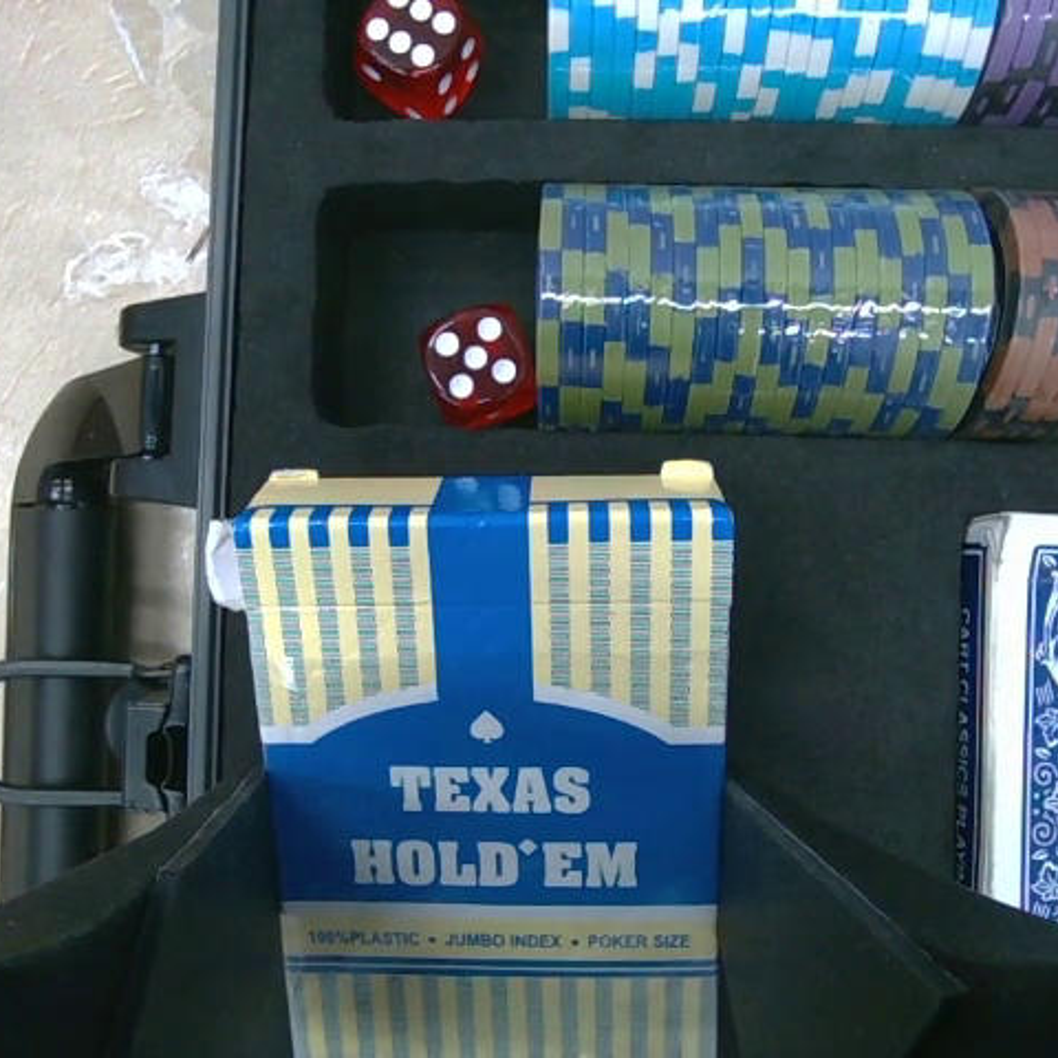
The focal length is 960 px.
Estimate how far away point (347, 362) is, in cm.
17.3
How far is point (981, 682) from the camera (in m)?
0.15
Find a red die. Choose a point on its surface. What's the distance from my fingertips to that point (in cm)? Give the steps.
Where the fingertips would meet: at (500, 777), depth ≈ 14.6 cm
Red die: at (474, 353), depth ≈ 16.2 cm
Forward = object depth - fingertip depth = 16.2 - 14.6 = 1.6 cm
Right of the fingertips ≈ -0.5 cm
Down from the fingertips ≈ -6.8 cm
Distance = sqrt(forward^2 + right^2 + down^2) = sqrt(1.6^2 + (-0.5)^2 + (-6.8)^2) = 7.0 cm
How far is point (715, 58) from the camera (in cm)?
14.8
